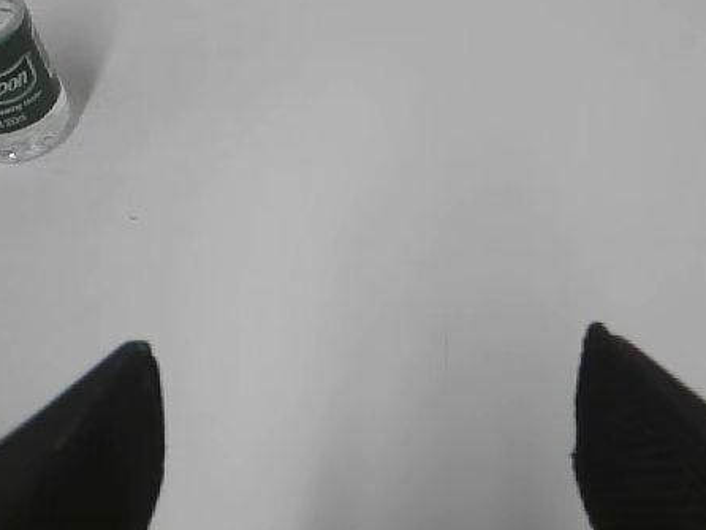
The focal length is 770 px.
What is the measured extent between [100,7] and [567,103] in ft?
0.969

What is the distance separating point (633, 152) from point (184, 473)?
0.944 ft

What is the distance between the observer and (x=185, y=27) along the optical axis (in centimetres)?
48.1

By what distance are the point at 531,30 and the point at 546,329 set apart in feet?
0.692

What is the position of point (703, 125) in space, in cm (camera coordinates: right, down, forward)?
(20.1, -8.0, 43.8)

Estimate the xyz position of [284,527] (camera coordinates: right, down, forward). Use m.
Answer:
(-0.028, 0.106, 0.323)

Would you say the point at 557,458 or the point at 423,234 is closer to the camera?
the point at 557,458

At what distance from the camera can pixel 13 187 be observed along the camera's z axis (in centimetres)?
41.4

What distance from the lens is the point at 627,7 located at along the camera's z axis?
49.2cm

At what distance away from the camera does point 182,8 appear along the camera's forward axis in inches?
19.28

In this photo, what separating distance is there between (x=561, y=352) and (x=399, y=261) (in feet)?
0.292

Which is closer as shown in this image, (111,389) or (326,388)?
(111,389)

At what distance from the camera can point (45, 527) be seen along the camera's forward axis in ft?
0.274

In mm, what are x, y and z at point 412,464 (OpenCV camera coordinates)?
(25, 85, 335)

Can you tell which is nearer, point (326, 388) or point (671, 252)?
point (326, 388)

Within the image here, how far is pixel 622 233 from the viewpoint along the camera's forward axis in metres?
0.398

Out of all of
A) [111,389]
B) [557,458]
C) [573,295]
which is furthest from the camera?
[573,295]

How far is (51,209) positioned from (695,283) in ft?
1.075

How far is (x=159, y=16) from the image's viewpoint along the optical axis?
486 mm

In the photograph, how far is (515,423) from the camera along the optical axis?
34.5 centimetres

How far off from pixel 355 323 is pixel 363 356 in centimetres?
1.8

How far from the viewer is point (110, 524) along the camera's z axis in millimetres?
102

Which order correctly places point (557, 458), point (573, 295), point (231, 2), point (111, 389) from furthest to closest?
point (231, 2) → point (573, 295) → point (557, 458) → point (111, 389)
